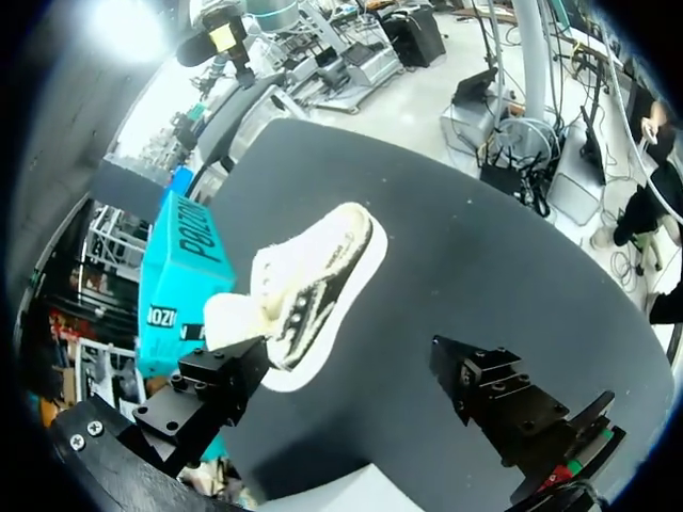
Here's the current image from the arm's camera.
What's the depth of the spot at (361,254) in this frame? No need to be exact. 10 in
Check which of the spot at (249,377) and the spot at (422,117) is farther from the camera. the spot at (422,117)
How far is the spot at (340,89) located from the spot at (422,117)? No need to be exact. 40 in
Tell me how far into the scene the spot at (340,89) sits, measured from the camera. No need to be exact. 66 in
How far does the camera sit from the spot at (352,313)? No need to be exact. 11 in
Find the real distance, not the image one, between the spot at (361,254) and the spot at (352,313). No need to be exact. 3 in
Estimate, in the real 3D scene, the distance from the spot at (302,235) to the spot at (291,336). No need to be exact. 5 in
